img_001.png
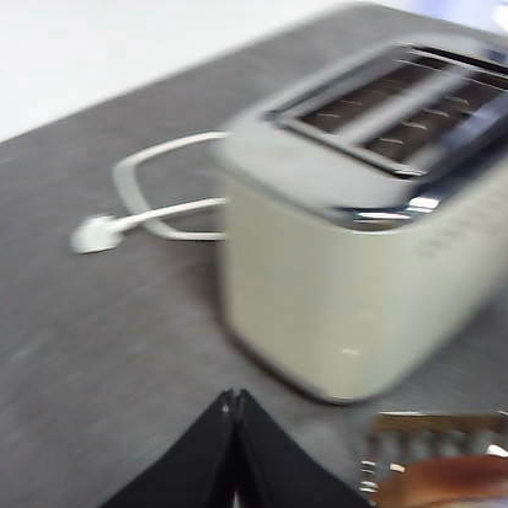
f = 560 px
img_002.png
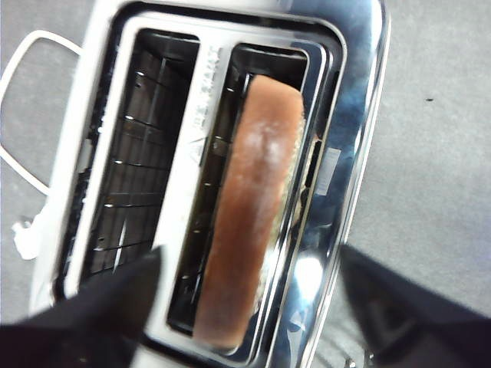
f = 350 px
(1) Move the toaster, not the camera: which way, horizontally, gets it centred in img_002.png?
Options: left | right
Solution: right
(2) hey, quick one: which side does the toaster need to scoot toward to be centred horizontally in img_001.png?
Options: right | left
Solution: left
